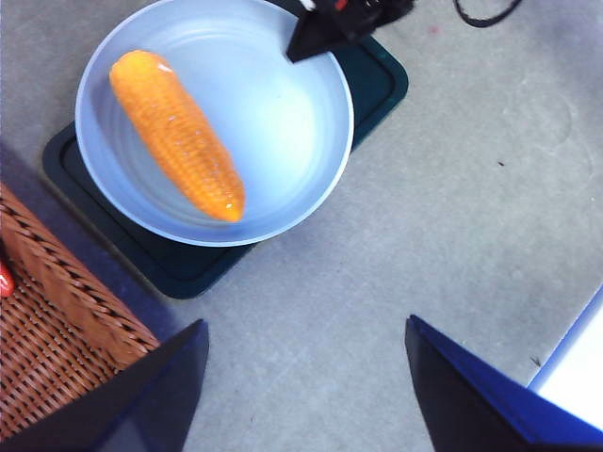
gripper lateral delta to the black tray seen at <377, 85>:
5.9 centimetres right
gripper lateral delta to the yellow-orange corn seen at <177, 135>:
9.1 centimetres left
pre-approach fingertip alignment for the blue plate seen at <284, 123>:
2.2 centimetres left, 2.6 centimetres up
TCP delta to the brown wicker basket seen at <47, 330>:
18.3 centimetres left, 10.1 centimetres down, 15.0 centimetres forward
the yellow-orange corn seen at <177, 135> camera range:
29.5 centimetres
end effector to the blue plate seen at <284, 123> axial:
26.1 centimetres
